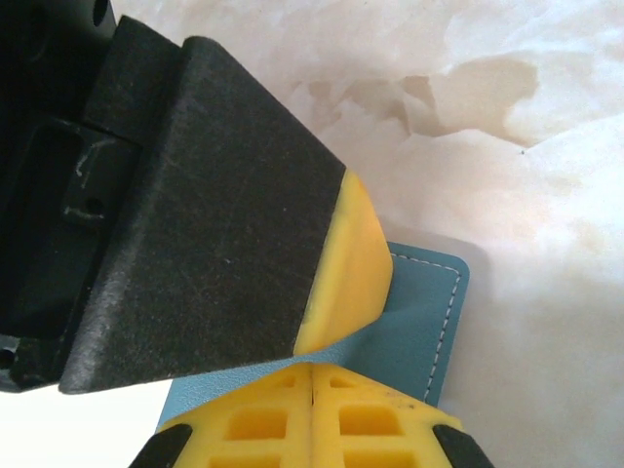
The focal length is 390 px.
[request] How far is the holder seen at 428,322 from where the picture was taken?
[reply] ~0.101 m
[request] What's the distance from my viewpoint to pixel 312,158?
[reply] ~0.068 m
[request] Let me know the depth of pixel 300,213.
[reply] ~0.067 m
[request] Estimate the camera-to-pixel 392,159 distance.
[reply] ~0.123 m
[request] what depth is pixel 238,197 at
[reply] ~0.062 m
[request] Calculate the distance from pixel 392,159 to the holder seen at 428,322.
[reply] ~0.053 m
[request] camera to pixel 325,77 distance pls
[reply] ~0.143 m
